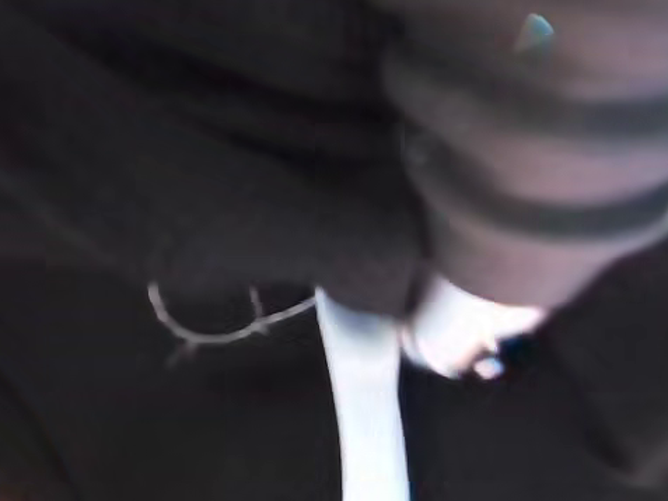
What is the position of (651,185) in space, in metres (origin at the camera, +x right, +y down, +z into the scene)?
(0.050, -0.010, 0.072)

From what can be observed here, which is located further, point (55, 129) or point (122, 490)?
point (122, 490)

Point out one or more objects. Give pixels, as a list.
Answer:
- dark fabric (91, 226)

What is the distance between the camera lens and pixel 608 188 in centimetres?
6.9

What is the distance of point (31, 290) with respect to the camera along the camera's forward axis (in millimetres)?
134

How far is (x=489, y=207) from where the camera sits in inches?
3.04

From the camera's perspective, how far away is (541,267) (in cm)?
7.7

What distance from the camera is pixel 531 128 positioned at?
0.223 ft

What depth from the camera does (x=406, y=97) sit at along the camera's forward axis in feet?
0.250

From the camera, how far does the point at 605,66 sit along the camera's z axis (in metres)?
0.058

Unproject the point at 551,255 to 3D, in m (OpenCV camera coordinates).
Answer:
(0.037, 0.001, 0.077)

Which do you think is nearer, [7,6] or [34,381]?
[7,6]

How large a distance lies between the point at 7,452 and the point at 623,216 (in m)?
0.167

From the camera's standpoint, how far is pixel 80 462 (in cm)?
12.7

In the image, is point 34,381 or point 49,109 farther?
point 34,381

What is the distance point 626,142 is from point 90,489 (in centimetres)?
17.9

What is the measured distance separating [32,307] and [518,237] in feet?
0.457
